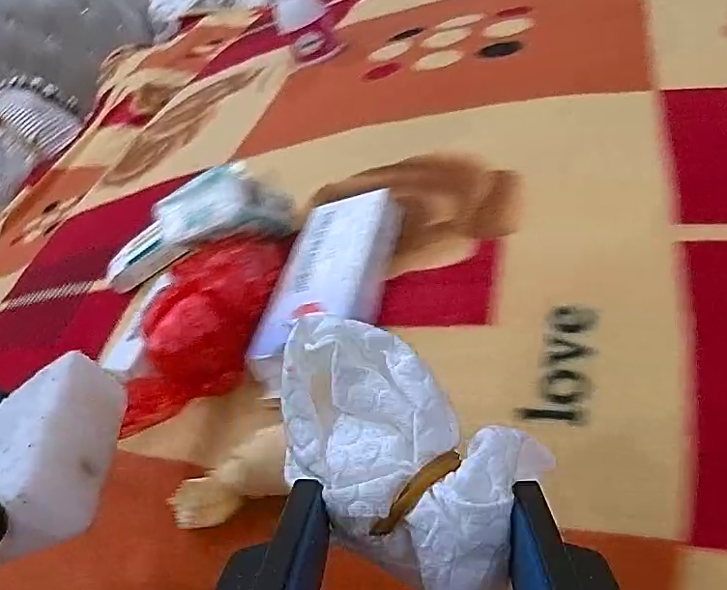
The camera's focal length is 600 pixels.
Operator: need distance the crumpled white tissue at pixel [392, 435] to pixel [495, 268]
(in inches) Number only.
Robot: 6.5
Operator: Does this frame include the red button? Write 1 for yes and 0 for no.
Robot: 0
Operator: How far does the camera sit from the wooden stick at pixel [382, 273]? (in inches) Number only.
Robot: no wooden stick in this image
